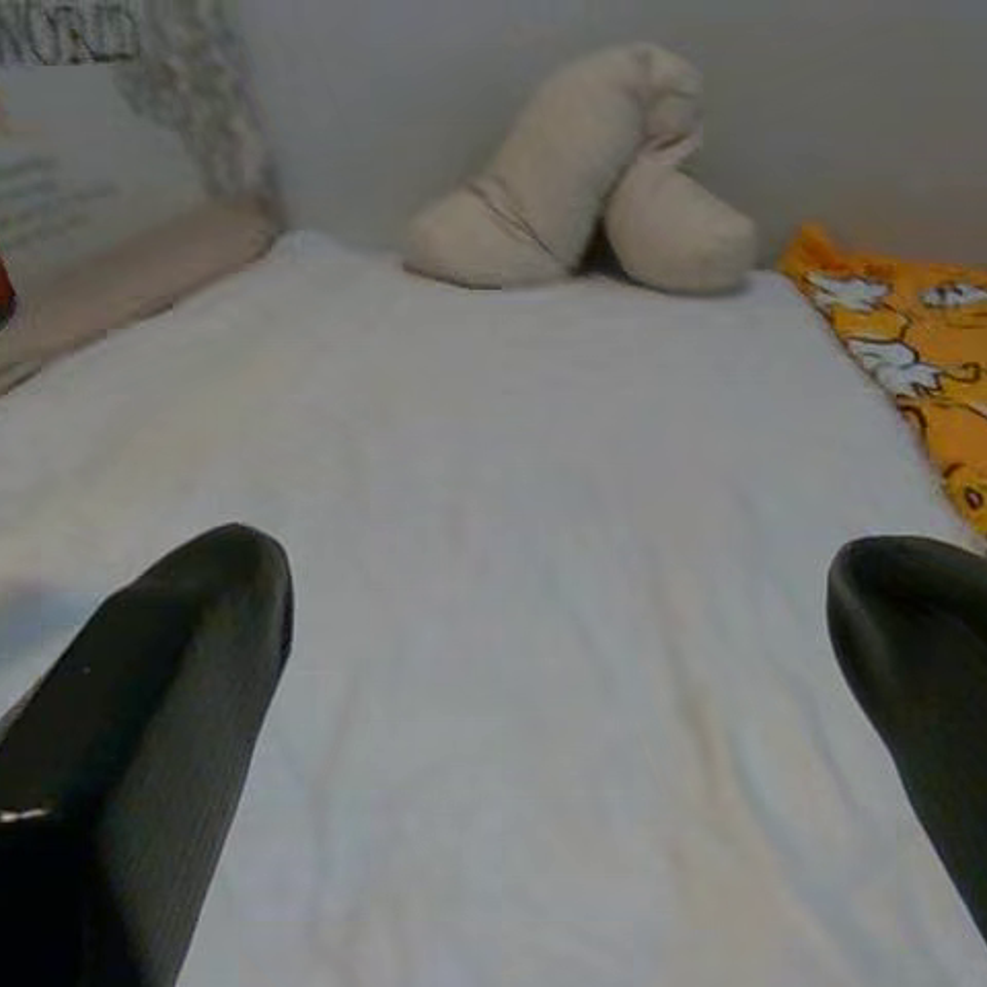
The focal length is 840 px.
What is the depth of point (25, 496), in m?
0.573
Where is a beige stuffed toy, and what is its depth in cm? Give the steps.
Pixel: (585, 173)
Opposite edges: (580, 260), (586, 57)
Size in the image = √((586 - 580)² + (260 - 57)²) = 203 px
Physical size ≈ 25.7 cm
Depth = focal length · physical size / size in the image = 840 · 25.7 / 203 = 106.3 cm
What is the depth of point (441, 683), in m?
0.426
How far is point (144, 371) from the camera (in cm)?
79.2
